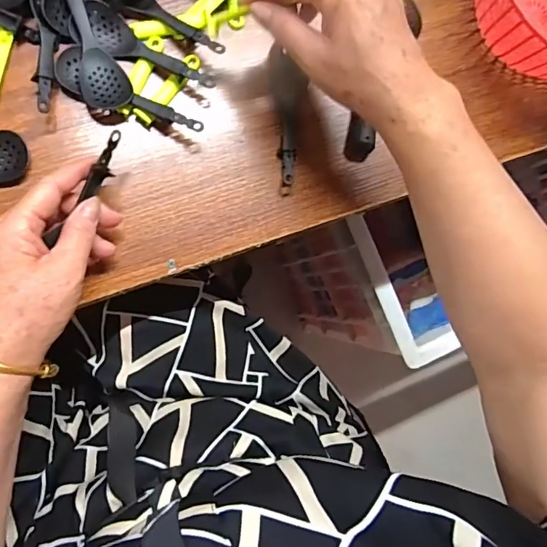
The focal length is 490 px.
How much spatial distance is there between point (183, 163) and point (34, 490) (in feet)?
1.047

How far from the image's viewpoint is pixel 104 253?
362mm

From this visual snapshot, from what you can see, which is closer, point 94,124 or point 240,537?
point 240,537

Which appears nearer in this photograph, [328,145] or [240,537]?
[240,537]

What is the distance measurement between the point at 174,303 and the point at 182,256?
8.0cm

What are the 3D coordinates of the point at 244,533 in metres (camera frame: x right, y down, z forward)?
(-0.016, 0.121, 0.235)

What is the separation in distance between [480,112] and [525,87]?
5.6 centimetres

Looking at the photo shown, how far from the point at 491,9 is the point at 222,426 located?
435mm

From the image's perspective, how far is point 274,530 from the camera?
9.19 inches

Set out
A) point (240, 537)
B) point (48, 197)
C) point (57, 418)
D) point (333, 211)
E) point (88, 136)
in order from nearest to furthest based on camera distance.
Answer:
point (240, 537), point (48, 197), point (88, 136), point (333, 211), point (57, 418)

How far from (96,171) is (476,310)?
0.947ft

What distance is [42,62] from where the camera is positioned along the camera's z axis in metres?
0.363

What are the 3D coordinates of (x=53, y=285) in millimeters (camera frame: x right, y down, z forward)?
(-144, 6, 300)

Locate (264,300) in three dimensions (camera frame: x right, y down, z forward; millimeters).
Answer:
(-30, 56, 1132)

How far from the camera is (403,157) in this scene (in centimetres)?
34.6

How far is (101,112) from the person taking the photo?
386 millimetres

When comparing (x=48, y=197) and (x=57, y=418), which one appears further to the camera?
(x=57, y=418)

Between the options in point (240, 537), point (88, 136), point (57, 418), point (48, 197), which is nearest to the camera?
point (240, 537)

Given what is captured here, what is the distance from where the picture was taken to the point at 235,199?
0.413m

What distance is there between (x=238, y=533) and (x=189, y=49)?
0.361m

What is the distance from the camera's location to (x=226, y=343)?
19.01 inches

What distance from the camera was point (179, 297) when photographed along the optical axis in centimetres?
46.8

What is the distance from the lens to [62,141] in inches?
14.89
